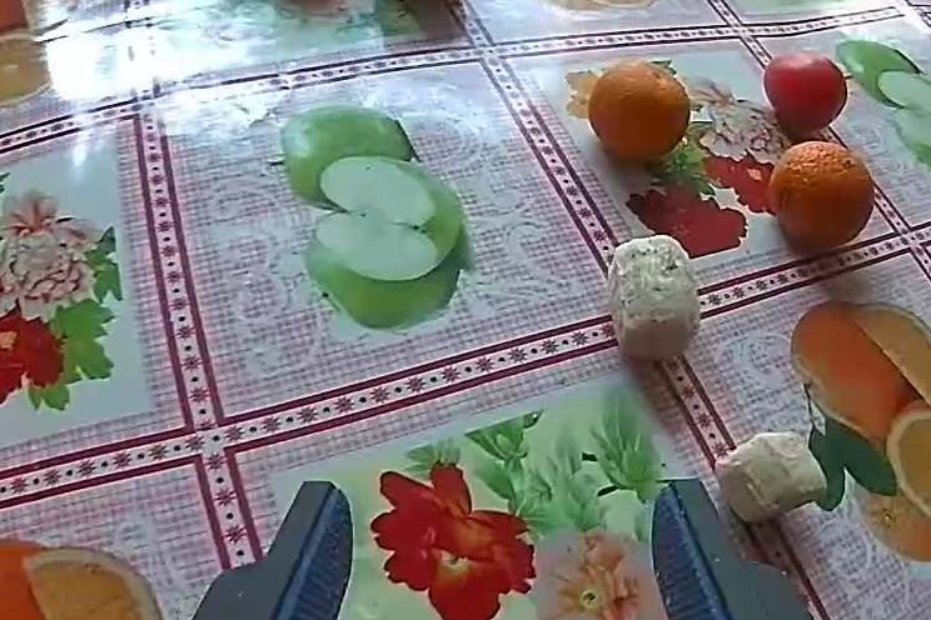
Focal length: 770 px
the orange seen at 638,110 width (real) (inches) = 1.3
